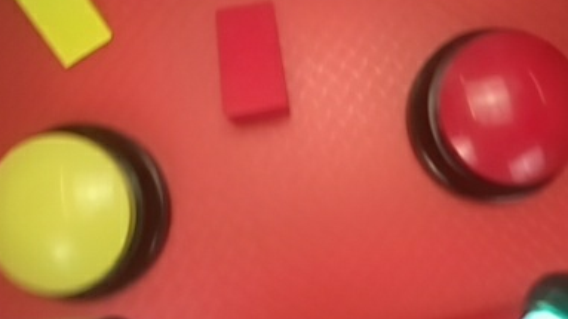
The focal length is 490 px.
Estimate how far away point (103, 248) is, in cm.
21.3
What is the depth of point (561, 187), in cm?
25.7
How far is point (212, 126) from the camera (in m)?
0.250
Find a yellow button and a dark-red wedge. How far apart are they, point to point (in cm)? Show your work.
Yellow button: pixel (57, 212), depth ≈ 21.0 cm
Dark-red wedge: pixel (252, 61), depth ≈ 22.8 cm
Difference in the image plane ≈ 10.9 cm
Depth difference = 22.8 - 21.0 = 1.8 cm
Total distance = √(difference in the image plane² + depth difference²) = √(10.9² + 1.8²) = 11.0 cm
